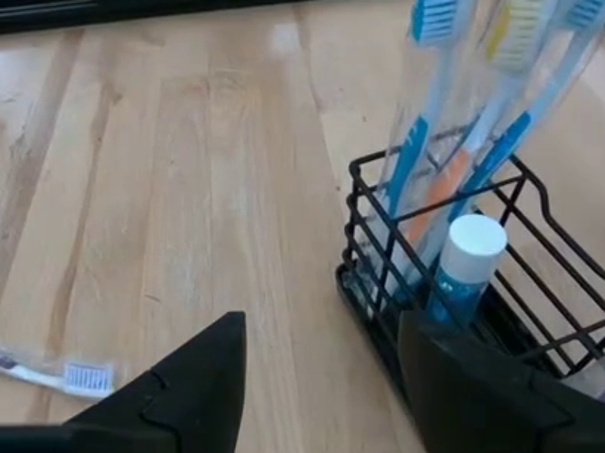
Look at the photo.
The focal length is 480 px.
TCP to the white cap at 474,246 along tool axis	82 millimetres.
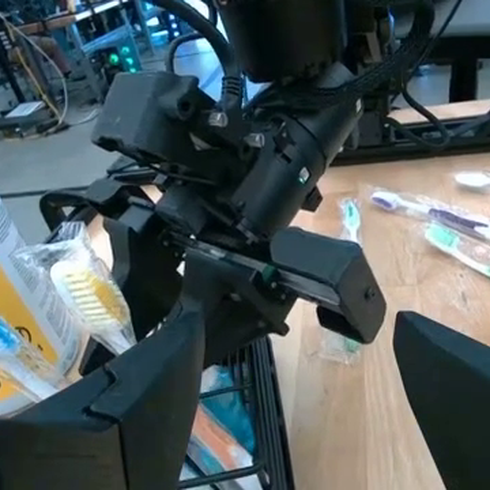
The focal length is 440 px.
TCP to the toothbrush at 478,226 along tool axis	294 millimetres.
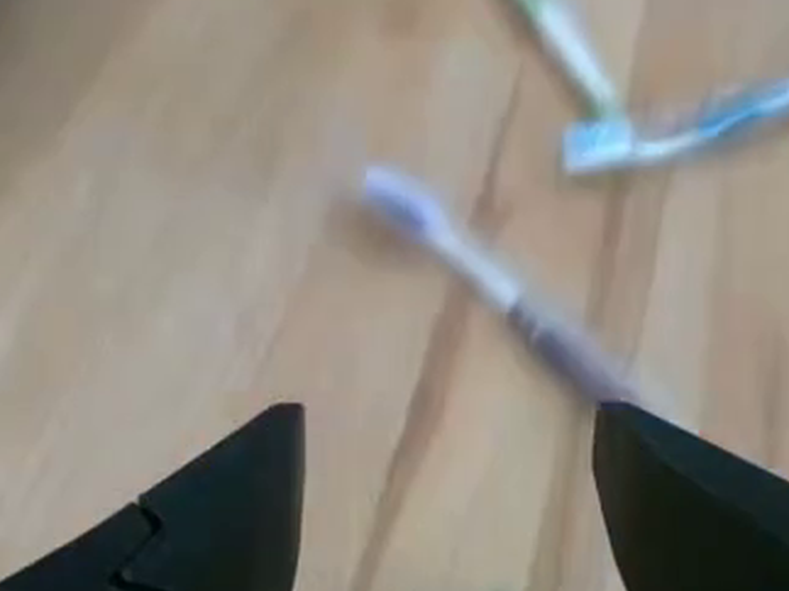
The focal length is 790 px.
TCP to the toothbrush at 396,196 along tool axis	177 millimetres.
